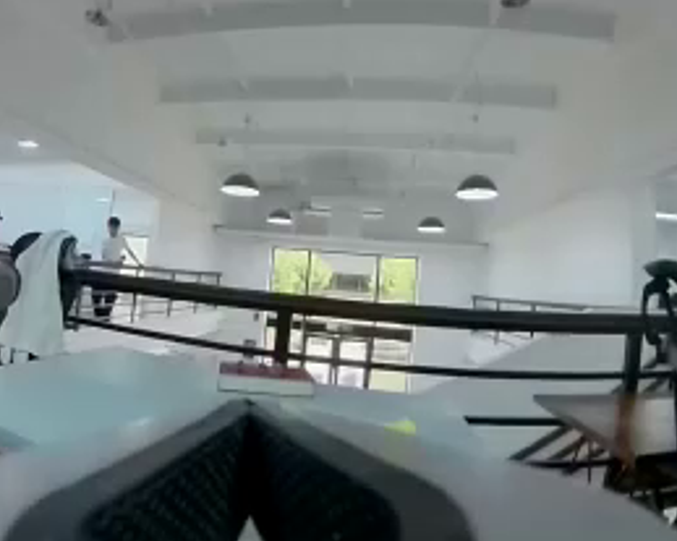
Between the red book at pixel [265, 382] and the surface at [607, 296], the one closer to the camera is the red book at pixel [265, 382].
When the surface at [283, 124] and the surface at [307, 40] are compared by camera distance, the farther is the surface at [283, 124].
From where the picture was taken, the surface at [270, 9] is about 3.43 m away.
The range from the camera to the surface at [403, 61] is 4.40 m.
The actual distance between the red book at pixel [265, 382] and the surface at [403, 61] is close to 4.47 m.
Relative to the camera, the surface at [393, 100] sits at a depth of 4.91 m.
